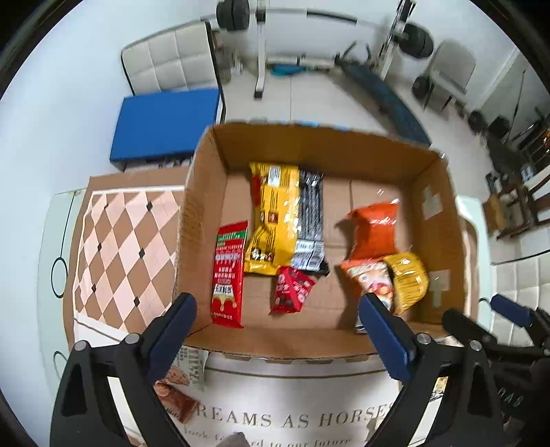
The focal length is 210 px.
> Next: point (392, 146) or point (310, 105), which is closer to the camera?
Point (392, 146)
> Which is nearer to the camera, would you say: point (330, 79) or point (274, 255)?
Point (274, 255)
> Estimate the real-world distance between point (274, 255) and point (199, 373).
About 0.214 meters
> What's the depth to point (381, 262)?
About 0.268 meters
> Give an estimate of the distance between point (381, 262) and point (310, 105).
About 1.445 meters
